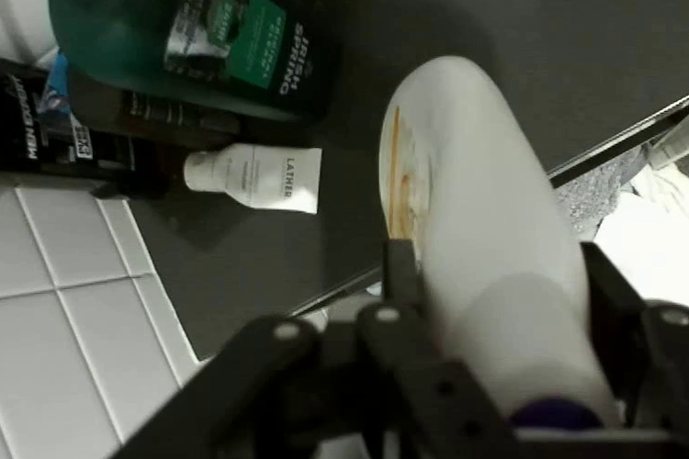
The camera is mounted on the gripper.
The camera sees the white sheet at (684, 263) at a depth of 125.9cm.
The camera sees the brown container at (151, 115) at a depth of 40.3cm.
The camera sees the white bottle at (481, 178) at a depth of 16.1cm.
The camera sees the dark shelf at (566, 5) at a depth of 43.7cm.
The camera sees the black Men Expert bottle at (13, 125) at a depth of 38.9cm.
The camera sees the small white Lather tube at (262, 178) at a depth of 49.6cm.
